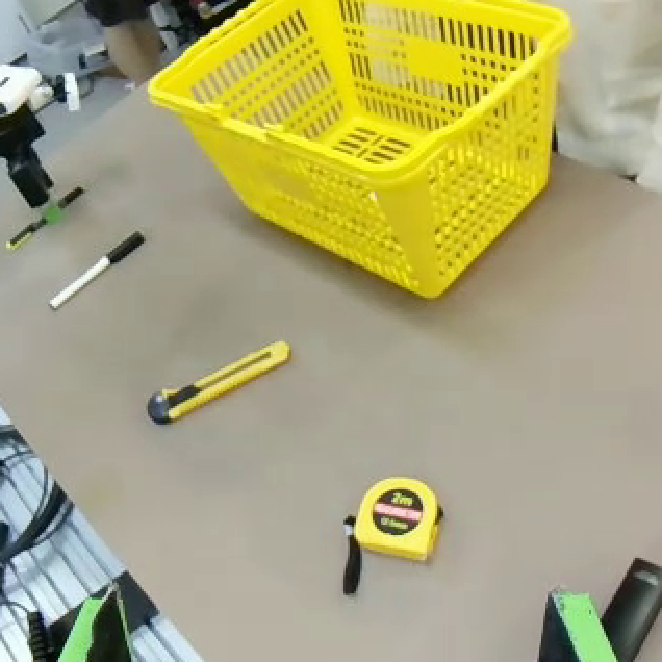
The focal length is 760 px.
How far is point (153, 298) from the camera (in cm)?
80.7
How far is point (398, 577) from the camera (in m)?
0.540
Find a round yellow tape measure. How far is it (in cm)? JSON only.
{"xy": [398, 515], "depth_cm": 54.6}
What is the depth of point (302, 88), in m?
0.822
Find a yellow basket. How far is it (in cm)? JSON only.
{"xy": [375, 113], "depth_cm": 85.6}
